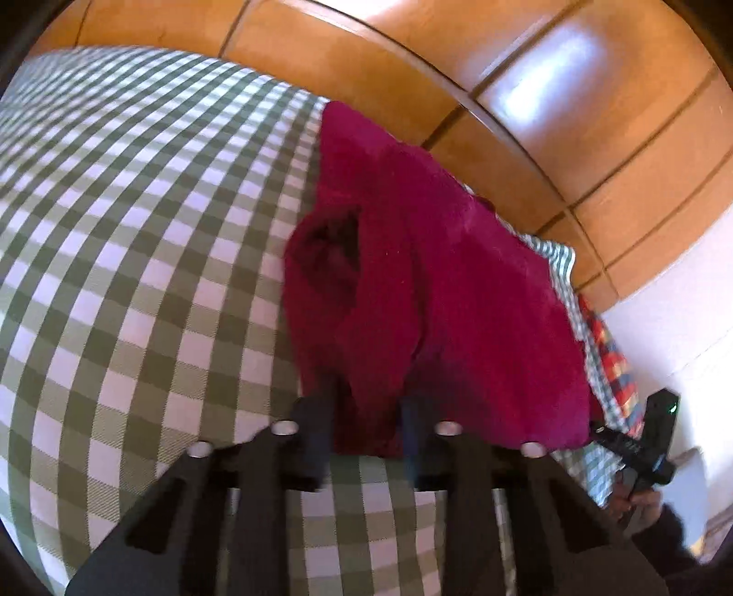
Of the two, the spot at column 316, row 312 and the spot at column 449, row 166, which one is farther back?
A. the spot at column 316, row 312
B. the spot at column 449, row 166
=> B. the spot at column 449, row 166
Estimate the distance that separates the spot at column 449, row 166 and the spot at column 418, row 529.
A. 204 cm
B. 58 cm
C. 109 cm
=> B. 58 cm
What's the depth of the spot at column 214, row 94 in this frame?
A. 12 cm
B. 21 cm
C. 38 cm
D. 6 cm
=> B. 21 cm
Is the spot at column 379, row 505 or the spot at column 530, row 152 the nearer one?
A. the spot at column 379, row 505
B. the spot at column 530, row 152
=> A. the spot at column 379, row 505
